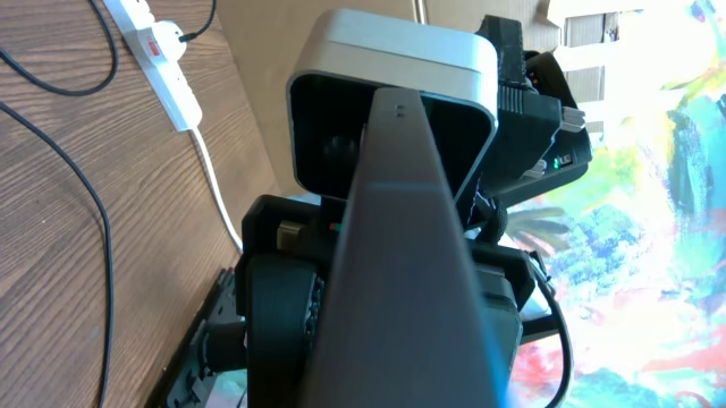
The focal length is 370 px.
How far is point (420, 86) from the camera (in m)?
0.075
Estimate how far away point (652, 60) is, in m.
0.865
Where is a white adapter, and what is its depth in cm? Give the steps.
Location: (152, 35)
Endpoints: (142, 68), (185, 44)
Span in the image = sqrt((185 - 142)**2 + (68 - 44)**2) = 49 px
Actual span ~ 6.8 cm
Depth = focal length * actual span / span in the image = 370 * 6.8 / 49 = 51.3 cm
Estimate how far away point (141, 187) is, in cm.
47.3
